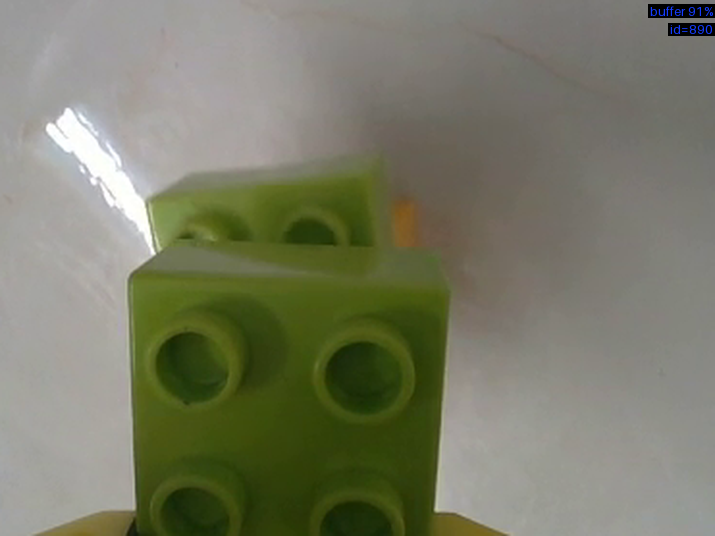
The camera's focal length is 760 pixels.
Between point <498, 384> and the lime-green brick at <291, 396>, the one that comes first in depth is the lime-green brick at <291, 396>.
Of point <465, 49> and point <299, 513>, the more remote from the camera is point <465, 49>.
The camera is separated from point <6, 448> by 19.3 cm.
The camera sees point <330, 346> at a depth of 7.1 cm.
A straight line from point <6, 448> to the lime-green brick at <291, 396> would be 15.1 cm long.
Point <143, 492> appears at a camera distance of 7.8 cm.
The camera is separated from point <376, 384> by 7.5 cm.
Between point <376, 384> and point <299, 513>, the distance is 1.6 cm.
